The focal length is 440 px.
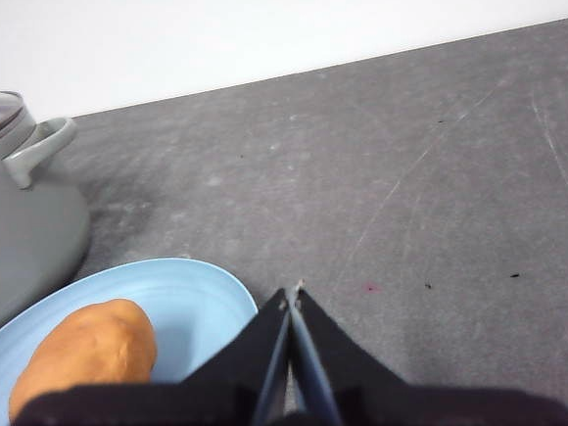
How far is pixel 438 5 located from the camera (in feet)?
2.127

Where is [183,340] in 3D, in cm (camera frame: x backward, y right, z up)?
(-29.1, -6.6, -8.3)

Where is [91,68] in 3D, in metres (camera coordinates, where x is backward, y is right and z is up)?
(-0.748, -0.321, 0.243)

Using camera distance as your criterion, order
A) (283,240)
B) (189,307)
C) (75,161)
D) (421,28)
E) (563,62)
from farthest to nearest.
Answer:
(421,28), (75,161), (563,62), (283,240), (189,307)

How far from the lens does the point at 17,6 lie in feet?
2.279

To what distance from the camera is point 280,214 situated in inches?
15.51

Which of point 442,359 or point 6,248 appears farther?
point 6,248

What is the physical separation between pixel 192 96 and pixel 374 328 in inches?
23.21

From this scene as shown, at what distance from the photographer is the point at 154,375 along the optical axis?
0.273m

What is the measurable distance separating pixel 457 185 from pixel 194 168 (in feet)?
0.953

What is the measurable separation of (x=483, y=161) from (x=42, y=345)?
1.173ft

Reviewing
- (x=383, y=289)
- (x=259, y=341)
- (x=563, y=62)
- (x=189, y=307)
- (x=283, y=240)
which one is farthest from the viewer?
(x=563, y=62)

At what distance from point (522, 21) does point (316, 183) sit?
46.8cm

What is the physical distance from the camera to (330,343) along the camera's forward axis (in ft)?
0.310

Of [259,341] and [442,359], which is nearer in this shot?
[259,341]

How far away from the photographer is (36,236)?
1.063 ft

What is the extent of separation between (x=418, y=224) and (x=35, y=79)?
28.33 inches

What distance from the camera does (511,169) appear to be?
0.366 meters

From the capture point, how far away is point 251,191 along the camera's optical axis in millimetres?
440

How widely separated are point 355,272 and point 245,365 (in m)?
0.233

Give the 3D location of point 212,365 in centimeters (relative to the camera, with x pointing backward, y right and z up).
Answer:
(-8.5, -1.4, -2.9)

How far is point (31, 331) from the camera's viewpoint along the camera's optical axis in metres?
0.310

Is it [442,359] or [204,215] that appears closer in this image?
[442,359]
